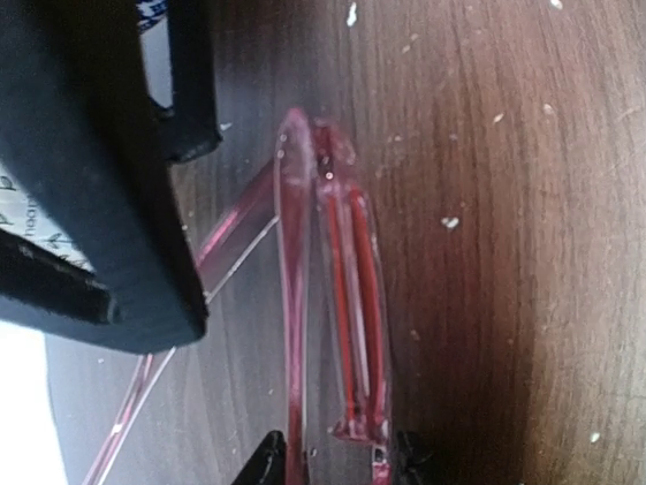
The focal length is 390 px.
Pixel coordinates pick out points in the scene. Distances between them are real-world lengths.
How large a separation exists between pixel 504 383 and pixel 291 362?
0.068 metres

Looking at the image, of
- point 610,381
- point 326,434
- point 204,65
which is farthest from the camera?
point 326,434

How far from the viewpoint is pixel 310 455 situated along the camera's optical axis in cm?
11.5

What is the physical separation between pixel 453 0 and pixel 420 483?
0.394ft

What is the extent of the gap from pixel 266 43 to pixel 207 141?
0.069 m

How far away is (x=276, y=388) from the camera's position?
125 millimetres

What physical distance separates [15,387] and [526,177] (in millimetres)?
640

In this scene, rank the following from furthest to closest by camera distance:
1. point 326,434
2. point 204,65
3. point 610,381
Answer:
point 326,434
point 204,65
point 610,381

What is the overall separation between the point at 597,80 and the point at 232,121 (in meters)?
0.129

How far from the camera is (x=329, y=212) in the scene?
11.3 centimetres

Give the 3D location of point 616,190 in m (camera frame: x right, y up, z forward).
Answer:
(0.061, 0.011, 0.065)

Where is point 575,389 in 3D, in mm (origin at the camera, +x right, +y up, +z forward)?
(54, -32, 67)

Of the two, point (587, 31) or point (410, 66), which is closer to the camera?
point (587, 31)

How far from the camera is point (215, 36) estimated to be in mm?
166

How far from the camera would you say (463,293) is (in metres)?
0.087

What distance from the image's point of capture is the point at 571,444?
6.6 cm

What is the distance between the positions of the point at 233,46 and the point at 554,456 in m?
0.186

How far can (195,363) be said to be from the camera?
0.159m

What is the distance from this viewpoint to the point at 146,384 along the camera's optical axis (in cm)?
19.3

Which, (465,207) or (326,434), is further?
(326,434)

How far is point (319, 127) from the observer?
0.119m

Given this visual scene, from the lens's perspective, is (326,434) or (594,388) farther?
(326,434)

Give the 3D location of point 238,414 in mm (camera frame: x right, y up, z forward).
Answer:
(-33, -66, 139)
